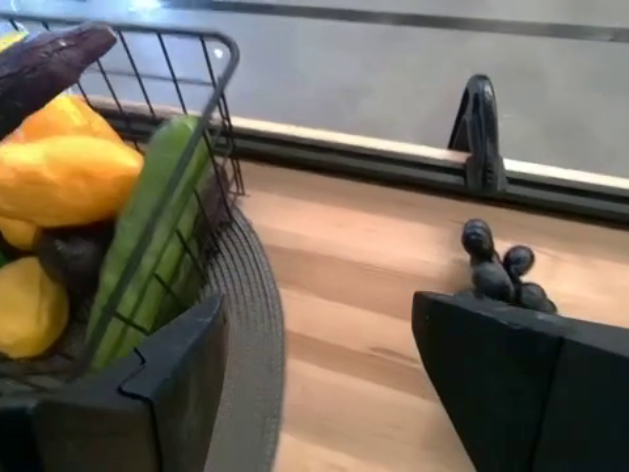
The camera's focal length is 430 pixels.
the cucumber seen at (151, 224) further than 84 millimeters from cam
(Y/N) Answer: Y
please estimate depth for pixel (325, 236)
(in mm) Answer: 315 millimeters or so.
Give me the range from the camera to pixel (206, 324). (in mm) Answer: 82 millimeters from the camera.
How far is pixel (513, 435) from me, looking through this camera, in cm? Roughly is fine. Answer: Its depth is about 7 centimeters.
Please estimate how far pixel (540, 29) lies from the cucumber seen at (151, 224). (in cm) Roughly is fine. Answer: That's roughly 173 centimeters.
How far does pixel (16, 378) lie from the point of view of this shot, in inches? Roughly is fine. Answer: Somewhere near 11 inches.
